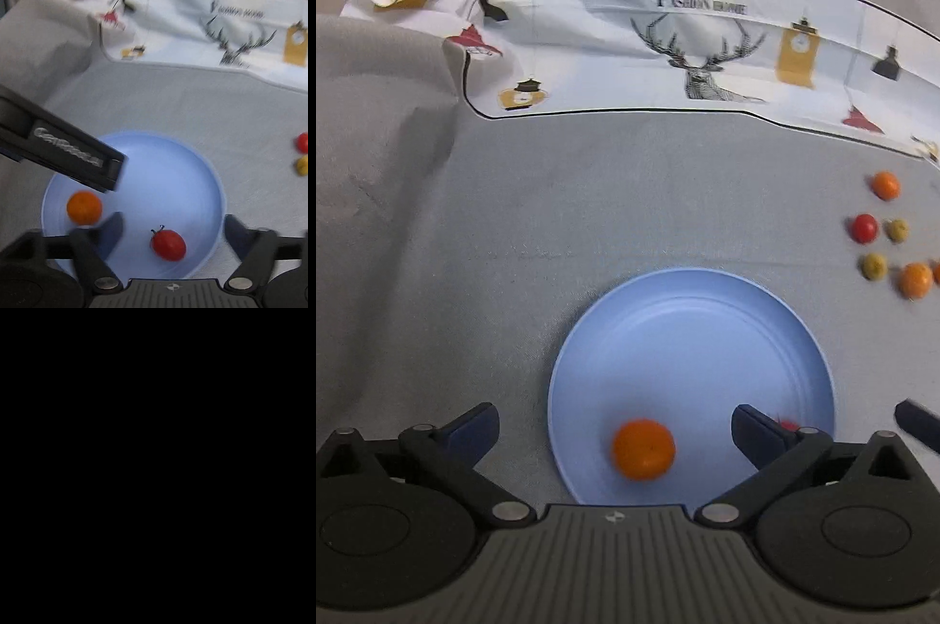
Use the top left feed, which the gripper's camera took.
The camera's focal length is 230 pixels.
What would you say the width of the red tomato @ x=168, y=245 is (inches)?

1.4 inches

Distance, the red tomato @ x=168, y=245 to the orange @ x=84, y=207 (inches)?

3.6 inches

